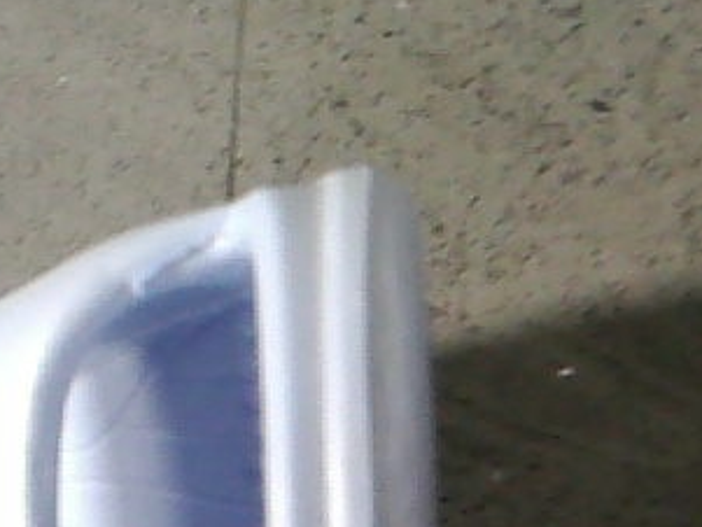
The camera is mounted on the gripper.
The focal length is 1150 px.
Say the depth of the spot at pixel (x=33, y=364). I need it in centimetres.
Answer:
16.5 centimetres
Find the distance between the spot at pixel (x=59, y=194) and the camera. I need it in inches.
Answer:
16.2 inches
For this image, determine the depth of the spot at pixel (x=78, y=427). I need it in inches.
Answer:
6.9 inches
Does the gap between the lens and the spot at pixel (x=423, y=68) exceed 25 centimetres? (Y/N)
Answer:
Y
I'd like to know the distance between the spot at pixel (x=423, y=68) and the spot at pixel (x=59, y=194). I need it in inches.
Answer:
6.1 inches
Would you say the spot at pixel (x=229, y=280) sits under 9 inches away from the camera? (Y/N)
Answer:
Y
